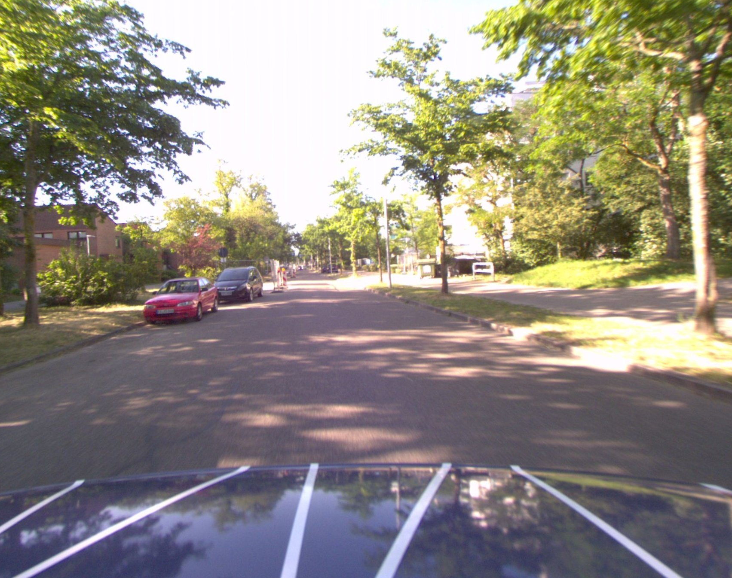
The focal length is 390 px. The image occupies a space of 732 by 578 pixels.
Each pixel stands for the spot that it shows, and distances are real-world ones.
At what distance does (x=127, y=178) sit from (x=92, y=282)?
494 centimetres

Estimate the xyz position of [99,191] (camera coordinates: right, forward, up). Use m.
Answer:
(-10.54, 13.95, 3.84)

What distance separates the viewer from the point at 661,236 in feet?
69.0

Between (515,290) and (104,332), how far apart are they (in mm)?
15927

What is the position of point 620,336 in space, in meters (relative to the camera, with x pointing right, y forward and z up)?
(4.60, 7.99, -0.84)

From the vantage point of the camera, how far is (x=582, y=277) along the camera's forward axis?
60.3ft

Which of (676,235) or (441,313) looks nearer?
(441,313)

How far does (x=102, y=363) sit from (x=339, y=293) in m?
15.7

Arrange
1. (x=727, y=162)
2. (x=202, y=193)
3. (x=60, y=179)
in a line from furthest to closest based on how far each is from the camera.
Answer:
(x=202, y=193)
(x=727, y=162)
(x=60, y=179)

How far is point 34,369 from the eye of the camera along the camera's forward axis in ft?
21.9

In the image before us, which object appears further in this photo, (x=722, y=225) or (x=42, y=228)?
(x=42, y=228)

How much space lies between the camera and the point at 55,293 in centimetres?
1450

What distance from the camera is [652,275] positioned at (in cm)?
1660

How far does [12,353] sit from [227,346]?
4.41 metres

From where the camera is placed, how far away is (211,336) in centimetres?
930

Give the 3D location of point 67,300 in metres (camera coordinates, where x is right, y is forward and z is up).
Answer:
(-13.11, 15.52, -0.54)

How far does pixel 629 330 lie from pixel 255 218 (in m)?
40.1

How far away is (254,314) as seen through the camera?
1359cm

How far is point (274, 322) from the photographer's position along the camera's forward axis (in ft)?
37.0

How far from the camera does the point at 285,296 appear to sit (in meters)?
20.4

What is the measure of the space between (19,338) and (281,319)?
6704 millimetres

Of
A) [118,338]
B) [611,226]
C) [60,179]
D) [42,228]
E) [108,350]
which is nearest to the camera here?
[108,350]

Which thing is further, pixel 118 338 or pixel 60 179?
pixel 60 179
